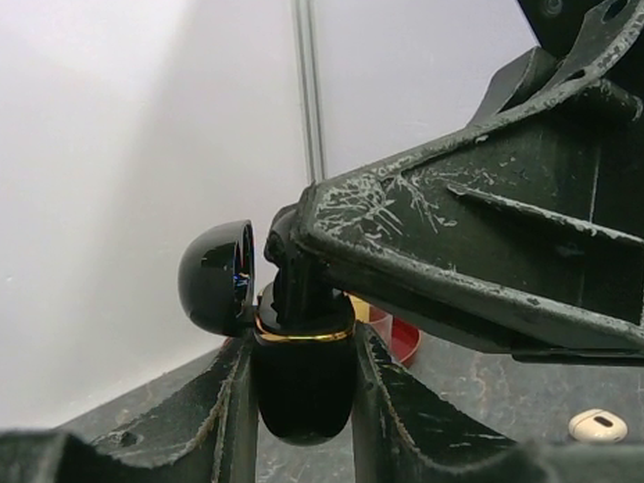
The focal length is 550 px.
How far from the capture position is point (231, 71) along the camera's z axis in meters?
0.91

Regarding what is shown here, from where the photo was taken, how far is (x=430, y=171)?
0.12 meters

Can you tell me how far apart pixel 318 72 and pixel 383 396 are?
994 mm

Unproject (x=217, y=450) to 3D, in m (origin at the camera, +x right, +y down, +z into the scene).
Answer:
(-0.014, 0.029, 0.072)

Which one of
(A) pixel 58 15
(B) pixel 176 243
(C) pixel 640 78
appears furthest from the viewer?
(B) pixel 176 243

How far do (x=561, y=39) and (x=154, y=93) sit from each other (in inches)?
27.62

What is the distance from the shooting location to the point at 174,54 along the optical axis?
0.82 metres

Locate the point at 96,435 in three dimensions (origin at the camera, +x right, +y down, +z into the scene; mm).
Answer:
(-279, 239, 654)

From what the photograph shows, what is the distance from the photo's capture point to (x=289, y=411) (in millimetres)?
120

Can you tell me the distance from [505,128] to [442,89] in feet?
2.62

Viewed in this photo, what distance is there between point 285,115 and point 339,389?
3.075 feet

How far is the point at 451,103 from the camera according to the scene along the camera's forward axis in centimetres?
87.7

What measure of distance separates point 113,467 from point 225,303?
73 millimetres

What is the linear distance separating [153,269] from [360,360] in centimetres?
74.6

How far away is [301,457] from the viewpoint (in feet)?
1.89

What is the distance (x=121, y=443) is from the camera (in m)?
0.07

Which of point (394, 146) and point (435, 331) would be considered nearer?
point (435, 331)

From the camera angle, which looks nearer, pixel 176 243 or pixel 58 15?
pixel 58 15

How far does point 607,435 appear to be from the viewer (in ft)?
1.76

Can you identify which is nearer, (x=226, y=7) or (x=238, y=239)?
(x=238, y=239)

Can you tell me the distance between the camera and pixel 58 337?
71.1 cm

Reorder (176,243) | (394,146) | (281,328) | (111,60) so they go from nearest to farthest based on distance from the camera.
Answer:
(281,328)
(111,60)
(176,243)
(394,146)

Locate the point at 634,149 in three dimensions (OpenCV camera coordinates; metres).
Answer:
(0.076, -0.022, 0.133)
